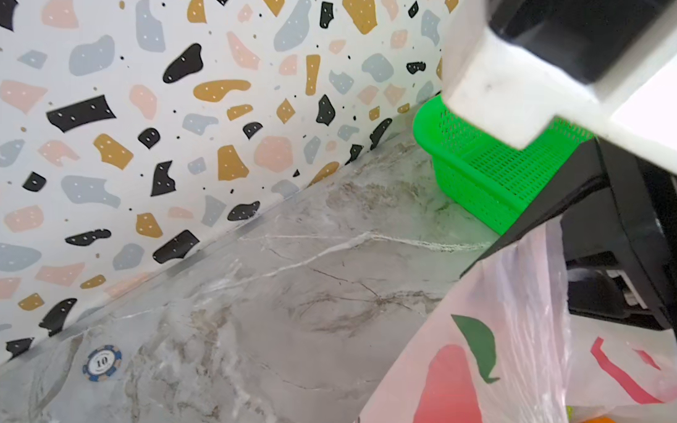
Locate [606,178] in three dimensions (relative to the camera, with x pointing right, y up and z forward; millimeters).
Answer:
(91, 10, 133)

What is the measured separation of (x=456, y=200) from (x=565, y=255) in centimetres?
42.7

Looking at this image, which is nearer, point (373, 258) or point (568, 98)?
point (568, 98)

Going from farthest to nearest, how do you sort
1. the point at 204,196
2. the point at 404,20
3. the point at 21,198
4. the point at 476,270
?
the point at 404,20, the point at 204,196, the point at 21,198, the point at 476,270

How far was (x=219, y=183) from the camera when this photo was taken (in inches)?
22.38

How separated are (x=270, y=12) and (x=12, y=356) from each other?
0.482 metres

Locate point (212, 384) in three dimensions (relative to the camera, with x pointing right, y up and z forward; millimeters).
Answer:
(-133, -174, 442)

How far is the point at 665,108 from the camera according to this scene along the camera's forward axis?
9.6cm

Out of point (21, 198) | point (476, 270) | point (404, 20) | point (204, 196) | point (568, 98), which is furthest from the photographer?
point (404, 20)

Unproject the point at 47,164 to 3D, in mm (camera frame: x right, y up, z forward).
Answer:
(-283, 40, 446)

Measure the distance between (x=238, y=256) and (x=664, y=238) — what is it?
49.3cm

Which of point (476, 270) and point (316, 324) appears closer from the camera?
point (476, 270)

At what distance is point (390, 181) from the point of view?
61.2 cm

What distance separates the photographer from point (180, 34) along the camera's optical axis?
0.458 meters

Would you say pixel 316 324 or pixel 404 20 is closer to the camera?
pixel 316 324

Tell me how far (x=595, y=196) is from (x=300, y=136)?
19.68 inches

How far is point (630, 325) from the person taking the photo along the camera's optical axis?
145 mm

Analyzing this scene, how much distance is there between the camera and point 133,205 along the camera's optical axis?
0.518 m

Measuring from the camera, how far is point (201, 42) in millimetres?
473

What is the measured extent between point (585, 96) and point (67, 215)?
0.521 meters

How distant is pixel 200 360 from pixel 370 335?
190mm

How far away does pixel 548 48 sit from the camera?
0.085 metres

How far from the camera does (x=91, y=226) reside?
0.500 meters
